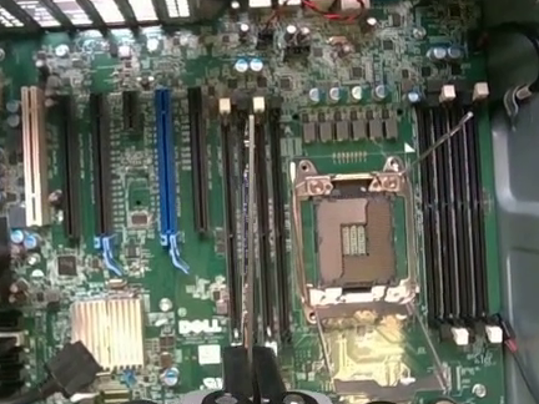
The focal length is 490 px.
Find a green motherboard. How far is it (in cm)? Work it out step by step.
Position in the image: (282, 151)
Edge pixels: (11, 235), (493, 205)
Span in the image = sqrt((493 - 11)^2 + (235 - 205)^2) = 483 px
Real span: about 30.7 cm
Distance = focal length * real span / span in the image = 490 * 30.7 / 483 = 31.1 cm
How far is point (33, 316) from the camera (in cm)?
31.6
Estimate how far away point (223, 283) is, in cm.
31.5
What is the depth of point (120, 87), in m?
0.32
